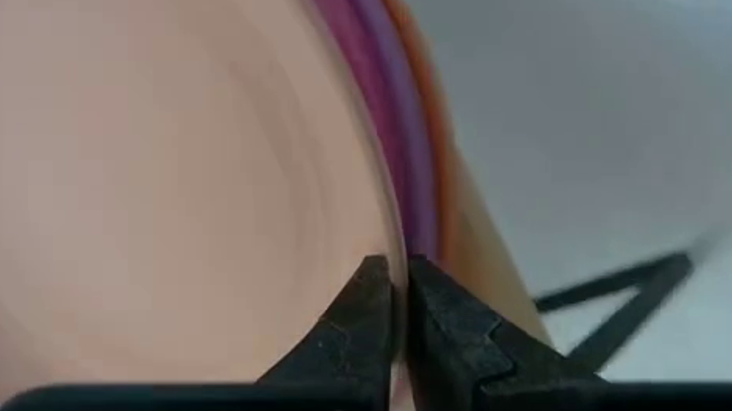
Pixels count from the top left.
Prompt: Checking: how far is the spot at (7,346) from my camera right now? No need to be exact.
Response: 17 centimeters

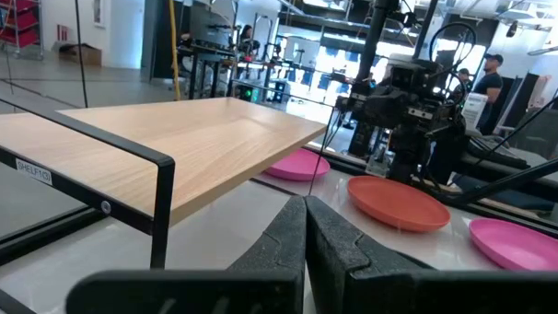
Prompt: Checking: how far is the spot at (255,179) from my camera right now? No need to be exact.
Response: 61 centimeters

